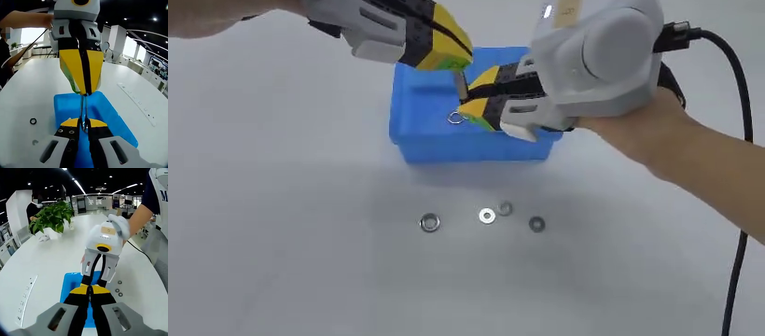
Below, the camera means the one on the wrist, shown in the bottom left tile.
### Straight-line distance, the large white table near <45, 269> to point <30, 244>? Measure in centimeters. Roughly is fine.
51 cm

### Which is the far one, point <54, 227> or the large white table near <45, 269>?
Point <54, 227>

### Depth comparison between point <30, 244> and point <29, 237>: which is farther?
Point <29, 237>

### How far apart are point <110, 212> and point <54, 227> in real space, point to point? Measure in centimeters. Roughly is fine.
118 cm

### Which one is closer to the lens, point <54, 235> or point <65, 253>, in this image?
Point <65, 253>

